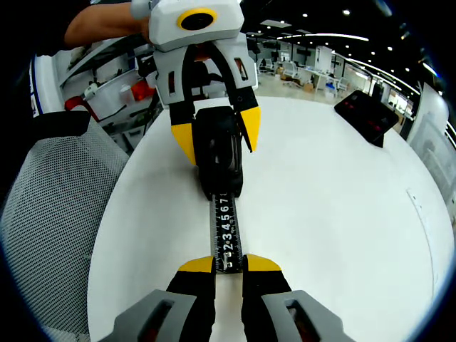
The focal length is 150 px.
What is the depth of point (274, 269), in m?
0.076
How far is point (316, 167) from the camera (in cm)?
20.1
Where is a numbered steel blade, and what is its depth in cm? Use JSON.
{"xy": [226, 251], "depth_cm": 12.0}
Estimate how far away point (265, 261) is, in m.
0.088
